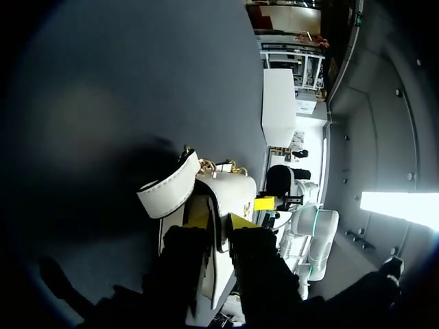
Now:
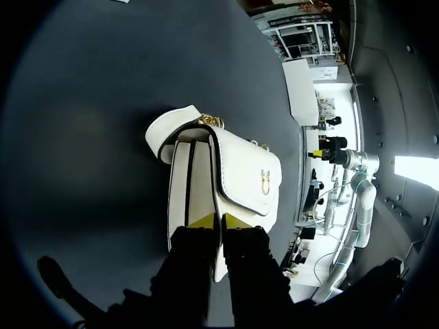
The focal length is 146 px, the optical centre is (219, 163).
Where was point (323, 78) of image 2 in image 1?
[298, 111]
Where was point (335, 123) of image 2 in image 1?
[301, 155]
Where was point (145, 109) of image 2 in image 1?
moved
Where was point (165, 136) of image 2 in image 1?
moved
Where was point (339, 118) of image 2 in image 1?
[306, 151]
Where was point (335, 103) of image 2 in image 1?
[305, 137]
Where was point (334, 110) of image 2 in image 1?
[302, 143]
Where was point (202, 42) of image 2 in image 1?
out of view
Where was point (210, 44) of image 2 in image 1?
out of view
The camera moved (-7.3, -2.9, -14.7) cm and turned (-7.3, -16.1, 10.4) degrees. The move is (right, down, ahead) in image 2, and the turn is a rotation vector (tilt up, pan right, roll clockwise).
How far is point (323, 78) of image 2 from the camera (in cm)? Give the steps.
Match in image 1: (298, 111)
Lens distortion: too large to triangulate
Depth by eye ≈ 325.9 cm
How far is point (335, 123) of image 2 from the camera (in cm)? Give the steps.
Match in image 1: (301, 155)
Lens distortion: too large to triangulate
Depth by eye ≈ 380.9 cm
